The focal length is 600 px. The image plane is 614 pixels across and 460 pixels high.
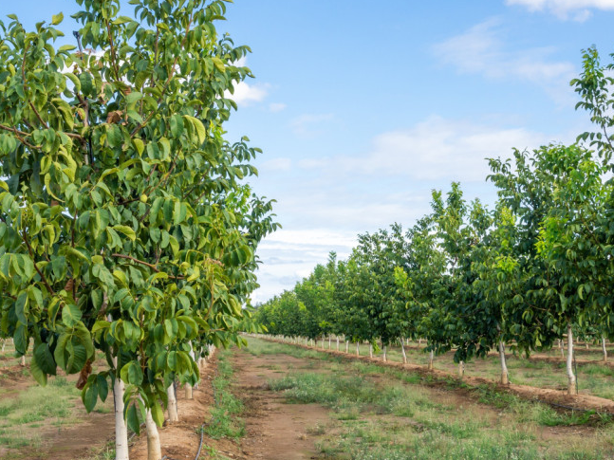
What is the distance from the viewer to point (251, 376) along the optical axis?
34.0 meters

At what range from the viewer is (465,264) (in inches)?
848

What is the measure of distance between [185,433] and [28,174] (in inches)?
302

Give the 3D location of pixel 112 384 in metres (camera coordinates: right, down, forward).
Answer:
(-1.83, 1.46, 5.59)

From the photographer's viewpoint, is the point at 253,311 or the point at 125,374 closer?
the point at 125,374

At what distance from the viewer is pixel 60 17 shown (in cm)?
545

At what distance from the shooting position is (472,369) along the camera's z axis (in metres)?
34.7

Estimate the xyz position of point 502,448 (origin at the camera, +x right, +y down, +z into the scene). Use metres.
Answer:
(3.44, 3.85, 10.40)

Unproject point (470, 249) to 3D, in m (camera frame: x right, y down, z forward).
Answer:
(5.99, 0.74, 21.88)

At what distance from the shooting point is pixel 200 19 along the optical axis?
616 centimetres

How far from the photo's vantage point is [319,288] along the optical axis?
50.1m

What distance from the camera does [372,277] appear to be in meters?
33.3

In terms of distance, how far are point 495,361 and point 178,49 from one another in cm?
3920

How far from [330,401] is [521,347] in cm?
647

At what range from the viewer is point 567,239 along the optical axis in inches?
496

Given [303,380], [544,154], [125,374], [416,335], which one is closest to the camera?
[125,374]

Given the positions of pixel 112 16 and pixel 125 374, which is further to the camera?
pixel 112 16

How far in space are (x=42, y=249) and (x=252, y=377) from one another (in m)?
28.8

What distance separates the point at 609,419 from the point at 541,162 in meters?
7.50

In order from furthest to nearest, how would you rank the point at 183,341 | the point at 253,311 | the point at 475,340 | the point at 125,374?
the point at 475,340, the point at 253,311, the point at 183,341, the point at 125,374

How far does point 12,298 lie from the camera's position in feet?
15.4

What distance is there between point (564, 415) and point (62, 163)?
1455 centimetres

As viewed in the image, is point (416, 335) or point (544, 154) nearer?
point (544, 154)
